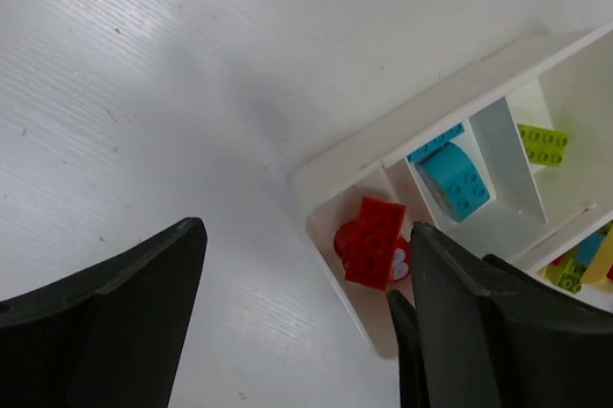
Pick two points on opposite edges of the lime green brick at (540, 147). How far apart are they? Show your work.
Real size ≈ 3.1 cm
Edge pixels: (537, 164), (544, 128)
Size in pixels = √((544 - 537)² + (164 - 128)²) = 37 px
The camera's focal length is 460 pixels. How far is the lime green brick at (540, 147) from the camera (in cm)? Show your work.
Distance from the camera = focal length · real size / size in pixels = 460 · 3.1 / 37 = 38.5 cm
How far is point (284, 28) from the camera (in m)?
0.331
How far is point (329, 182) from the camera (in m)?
0.292
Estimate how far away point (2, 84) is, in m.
0.291
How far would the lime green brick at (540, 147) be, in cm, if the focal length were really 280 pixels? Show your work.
Distance from the camera = focal length · real size / size in pixels = 280 · 3.1 / 37 = 23.5 cm
